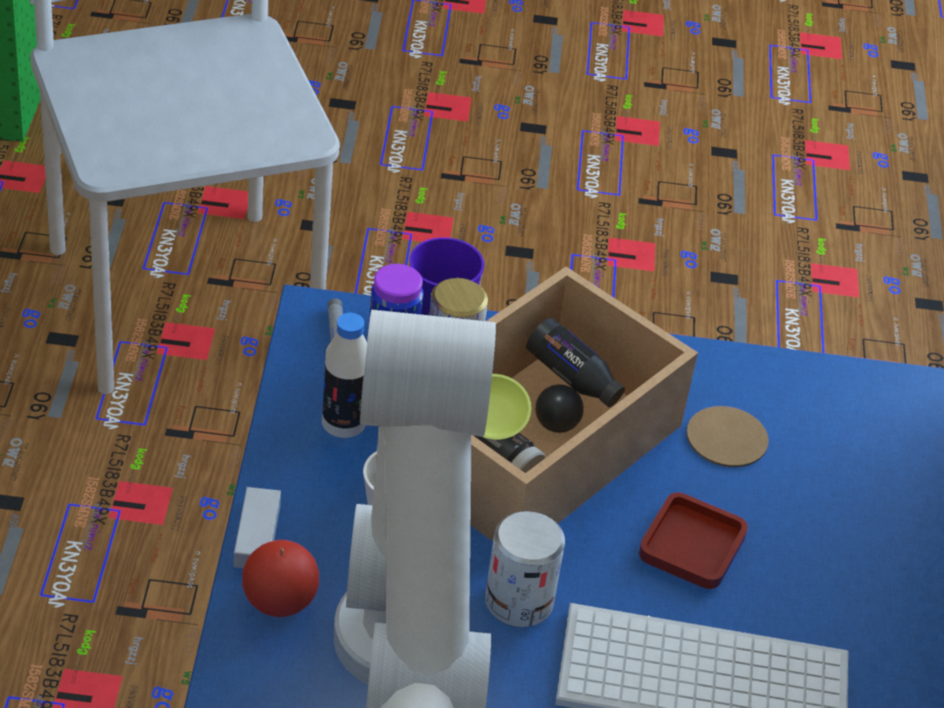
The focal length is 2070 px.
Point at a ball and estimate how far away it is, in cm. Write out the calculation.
Pixel: (559, 408)
Edge pixels: (535, 408), (583, 408)
Span in the image = 583 - 535 = 48 px
Physical span: about 5.5 cm
Depth = focal length * physical span / span in the image = 2070 * 5.5 / 48 = 237.2 cm
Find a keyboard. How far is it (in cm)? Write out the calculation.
Pixel: (691, 666)
Edge pixels: (562, 654), (847, 694)
Span in the image = sqrt((847 - 562)^2 + (694 - 654)^2) = 288 px
Physical span: about 30.1 cm
Depth = focal length * physical span / span in the image = 2070 * 30.1 / 288 = 216.3 cm
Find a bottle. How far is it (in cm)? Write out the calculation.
Pixel: (574, 362)
Edge pixels: (535, 329), (619, 399)
Span in the image = sqrt((619 - 535)^2 + (399 - 329)^2) = 109 px
Physical span: about 12.8 cm
Depth = focal length * physical span / span in the image = 2070 * 12.8 / 109 = 243.1 cm
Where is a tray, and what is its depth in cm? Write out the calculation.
Pixel: (693, 540)
Edge pixels: (652, 522), (734, 557)
Span in the image = sqrt((734 - 652)^2 + (557 - 522)^2) = 89 px
Physical span: about 9.9 cm
Depth = focal length * physical span / span in the image = 2070 * 9.9 / 89 = 230.3 cm
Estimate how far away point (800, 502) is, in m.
2.378
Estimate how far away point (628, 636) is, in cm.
219.4
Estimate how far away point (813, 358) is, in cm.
255.7
